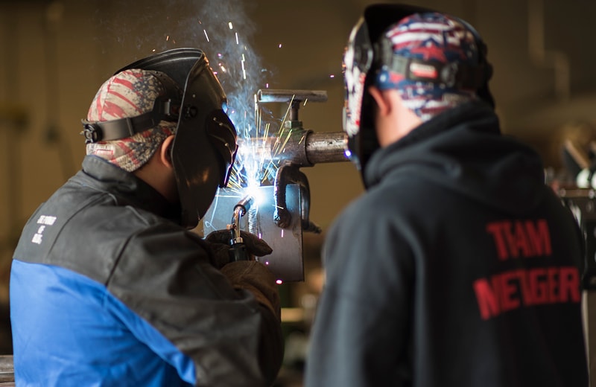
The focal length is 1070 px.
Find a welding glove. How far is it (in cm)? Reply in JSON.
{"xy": [225, 246], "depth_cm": 198.1}
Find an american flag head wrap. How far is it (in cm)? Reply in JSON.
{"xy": [433, 49], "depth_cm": 150.8}
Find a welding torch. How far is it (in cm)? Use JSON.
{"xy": [235, 230], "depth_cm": 202.3}
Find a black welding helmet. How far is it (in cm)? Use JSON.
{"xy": [197, 129], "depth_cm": 190.7}
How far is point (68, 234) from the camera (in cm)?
177.7
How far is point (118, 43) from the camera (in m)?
2.280
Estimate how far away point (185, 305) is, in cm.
169.3
